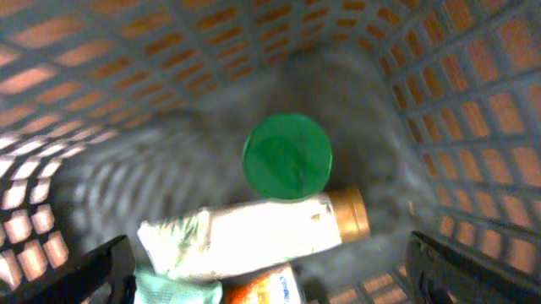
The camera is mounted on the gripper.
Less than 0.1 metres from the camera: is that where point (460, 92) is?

No.

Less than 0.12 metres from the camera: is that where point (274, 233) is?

No.

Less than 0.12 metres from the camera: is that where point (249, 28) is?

No.

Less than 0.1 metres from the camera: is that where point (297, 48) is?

No.

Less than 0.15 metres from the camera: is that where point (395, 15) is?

No.

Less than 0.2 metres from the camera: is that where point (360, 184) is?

No.

